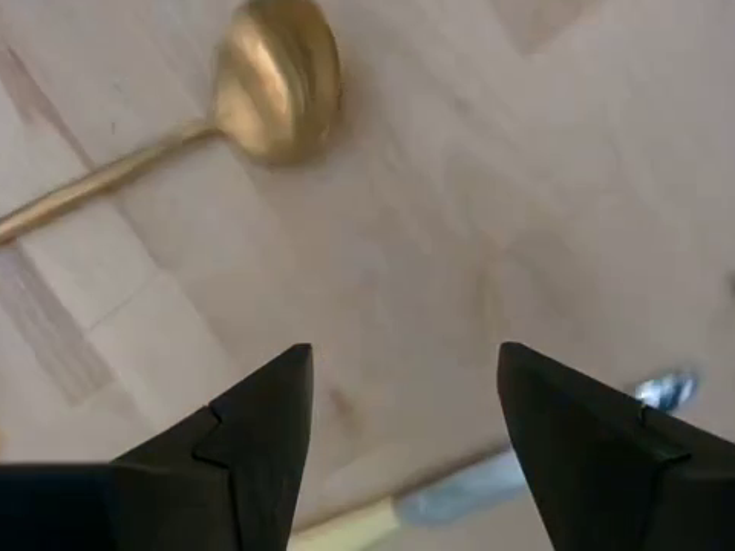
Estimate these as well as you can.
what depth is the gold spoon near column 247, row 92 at ~15.6 centimetres.
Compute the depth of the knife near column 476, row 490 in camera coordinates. ~17.8 centimetres.
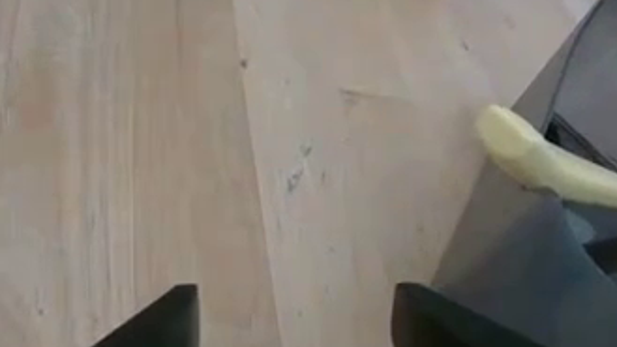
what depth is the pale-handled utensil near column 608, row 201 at ~21.4 centimetres.
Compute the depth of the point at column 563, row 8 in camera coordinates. ~42.1 centimetres.
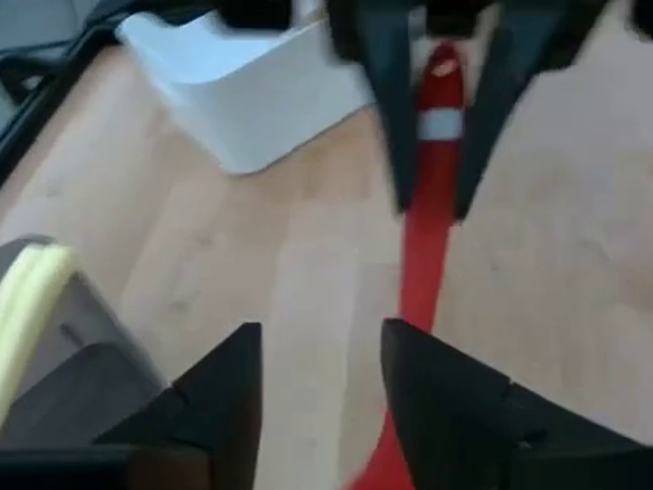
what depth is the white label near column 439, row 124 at ~14.3 centimetres.
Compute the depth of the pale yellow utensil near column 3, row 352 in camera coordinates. ~18.6 centimetres.
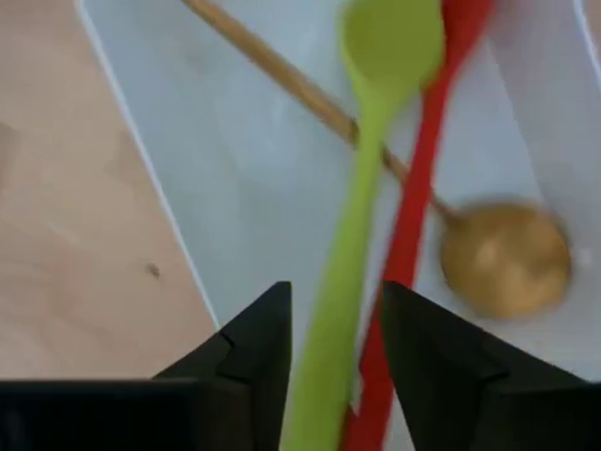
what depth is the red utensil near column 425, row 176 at ~15.3 centimetres.
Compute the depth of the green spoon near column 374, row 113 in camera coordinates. ~15.3 centimetres.
